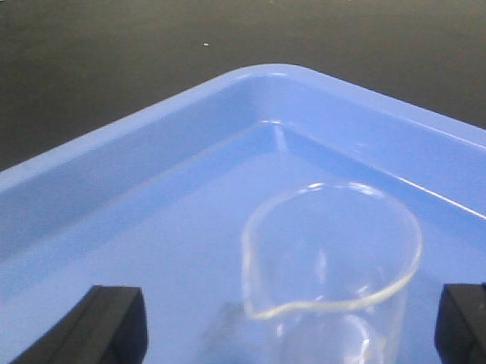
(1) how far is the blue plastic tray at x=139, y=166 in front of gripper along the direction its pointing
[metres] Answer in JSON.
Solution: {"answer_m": 0.125}
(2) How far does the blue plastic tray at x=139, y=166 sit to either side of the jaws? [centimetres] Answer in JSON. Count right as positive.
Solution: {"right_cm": -7.9}
